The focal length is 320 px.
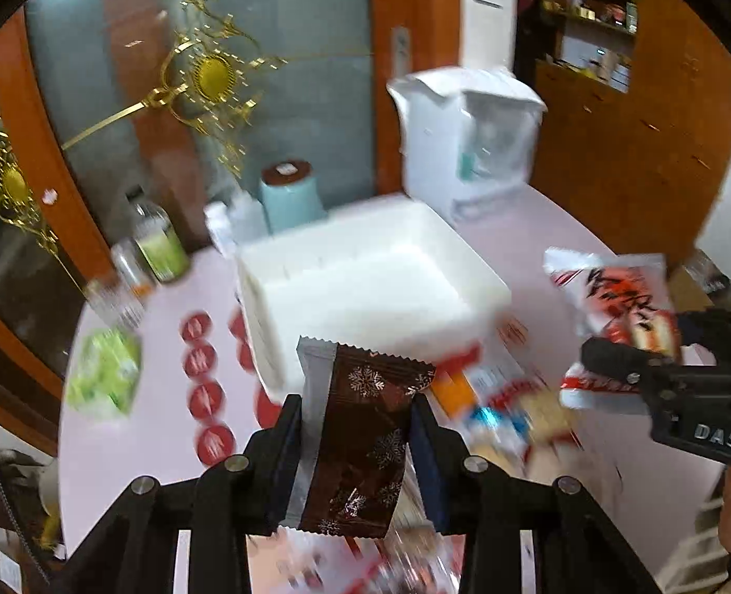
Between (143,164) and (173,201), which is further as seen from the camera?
(173,201)

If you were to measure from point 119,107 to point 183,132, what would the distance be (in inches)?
5.41

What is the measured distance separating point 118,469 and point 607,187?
2382mm

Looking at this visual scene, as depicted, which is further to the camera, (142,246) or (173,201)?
(173,201)

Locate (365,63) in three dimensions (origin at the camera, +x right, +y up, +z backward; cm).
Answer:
(0.6, 45.2, -49.9)

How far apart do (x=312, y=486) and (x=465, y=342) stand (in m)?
0.352

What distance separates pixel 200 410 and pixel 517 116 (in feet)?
2.404

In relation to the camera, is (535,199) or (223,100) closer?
(223,100)

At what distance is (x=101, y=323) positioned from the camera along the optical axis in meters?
0.463

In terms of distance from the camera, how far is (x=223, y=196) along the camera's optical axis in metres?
0.571

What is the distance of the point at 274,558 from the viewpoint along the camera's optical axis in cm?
24.5

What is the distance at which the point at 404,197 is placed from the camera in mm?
687

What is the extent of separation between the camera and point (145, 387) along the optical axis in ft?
1.253

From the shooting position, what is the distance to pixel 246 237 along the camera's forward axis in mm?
516

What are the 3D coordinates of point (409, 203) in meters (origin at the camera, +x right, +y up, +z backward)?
(0.074, 0.155, -0.515)

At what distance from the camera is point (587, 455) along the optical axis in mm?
302

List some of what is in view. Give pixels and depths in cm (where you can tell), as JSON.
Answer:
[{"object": "white water filter jug", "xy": [473, 142]}, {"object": "green packet", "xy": [103, 371], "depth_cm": 34.9}, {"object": "empty white bin", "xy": [478, 277], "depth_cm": 42.4}, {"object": "light blue canister", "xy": [291, 194], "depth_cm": 50.4}]

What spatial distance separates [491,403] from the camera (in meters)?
0.352
